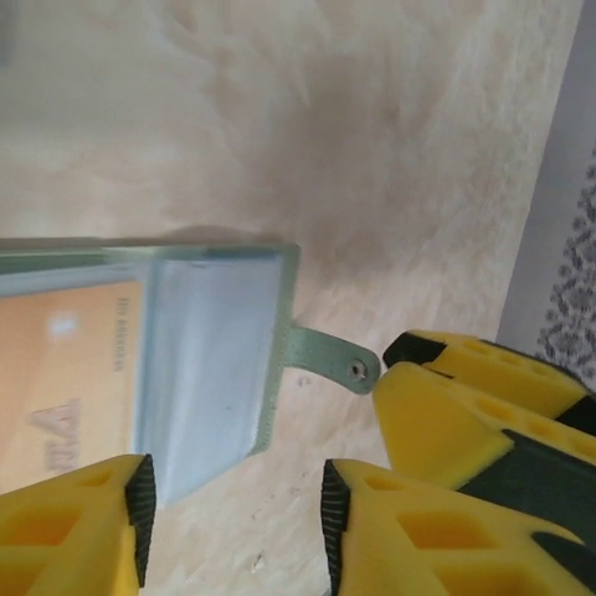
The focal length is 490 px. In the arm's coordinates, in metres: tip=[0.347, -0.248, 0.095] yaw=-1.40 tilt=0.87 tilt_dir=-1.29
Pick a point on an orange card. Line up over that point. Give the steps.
Orange card: at (49, 354)
Where the gripper would land: (40, 360)
Offset right in the image ≈ 0.002 m
Offset up in the image ≈ 0.001 m
Image right, in the arm's axes = (cos(yaw), sin(yaw)) = (cos(-1.40), sin(-1.40)) = (0.170, -0.985)
Image up, in the arm's axes = (-sin(yaw), cos(yaw)) = (0.985, 0.170)
Move = offset right · image right + offset up · image up = 0.002 · (0.170, -0.985) + 0.001 · (0.985, 0.170) = (0.001, -0.002) m
New position = tip + move = (0.347, -0.248) + (0.001, -0.002) = (0.348, -0.250) m
Length of the move = √(0.001² + (-0.002)²) = 0.002 m
Lined up to begin with (within 0.02 m)? 0.002 < 0.02, so yes
